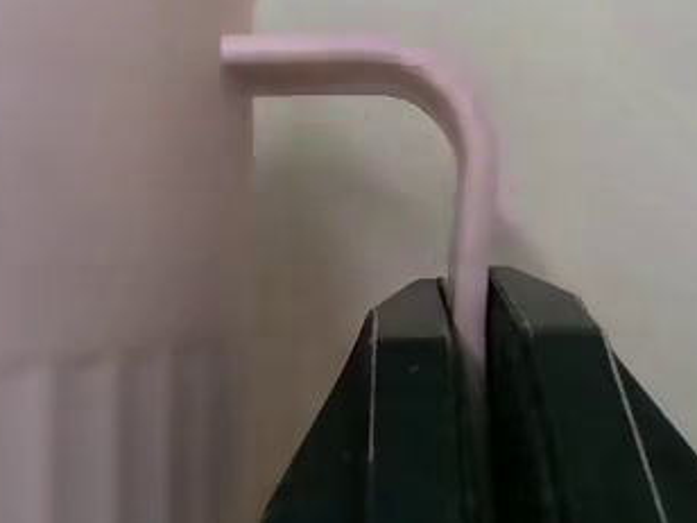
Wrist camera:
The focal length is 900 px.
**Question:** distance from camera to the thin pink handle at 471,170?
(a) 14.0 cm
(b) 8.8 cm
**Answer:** (b)

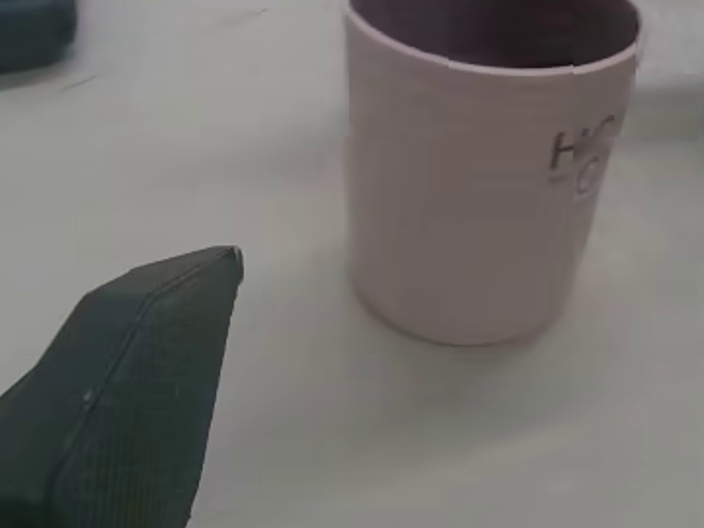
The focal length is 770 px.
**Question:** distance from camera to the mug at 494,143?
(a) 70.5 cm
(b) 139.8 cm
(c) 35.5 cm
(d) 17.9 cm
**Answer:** (d)

